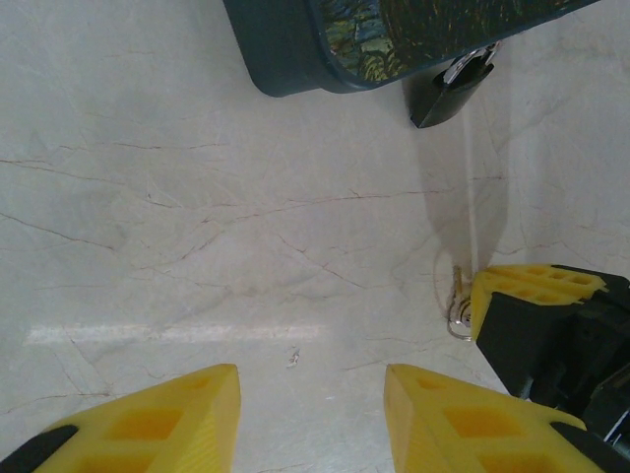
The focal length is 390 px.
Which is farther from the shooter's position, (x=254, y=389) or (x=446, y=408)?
(x=254, y=389)

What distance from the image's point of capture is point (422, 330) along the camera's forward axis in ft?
0.78

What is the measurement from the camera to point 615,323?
6.37 inches

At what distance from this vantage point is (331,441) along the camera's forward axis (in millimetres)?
232

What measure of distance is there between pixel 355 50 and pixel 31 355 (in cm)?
16.7

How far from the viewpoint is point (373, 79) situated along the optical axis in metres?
0.10

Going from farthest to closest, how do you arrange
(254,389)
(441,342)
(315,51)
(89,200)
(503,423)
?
(441,342)
(254,389)
(89,200)
(315,51)
(503,423)

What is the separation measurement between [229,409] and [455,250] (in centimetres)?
18.3

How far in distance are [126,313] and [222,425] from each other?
0.354ft

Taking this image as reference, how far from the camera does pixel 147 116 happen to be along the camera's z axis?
149 mm

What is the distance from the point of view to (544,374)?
7.33 inches

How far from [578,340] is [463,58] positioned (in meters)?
0.13

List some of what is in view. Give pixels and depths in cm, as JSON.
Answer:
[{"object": "key", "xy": [458, 286], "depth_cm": 23.9}, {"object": "padlock", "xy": [448, 91], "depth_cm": 16.6}, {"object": "tin", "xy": [296, 50], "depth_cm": 10.5}]

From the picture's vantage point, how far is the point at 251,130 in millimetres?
166

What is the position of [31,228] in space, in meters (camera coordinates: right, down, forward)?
(-0.104, -0.004, 0.144)

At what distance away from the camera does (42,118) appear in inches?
5.37

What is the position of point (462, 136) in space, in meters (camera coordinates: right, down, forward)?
(0.084, -0.055, 0.211)

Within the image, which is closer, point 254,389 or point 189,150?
point 189,150
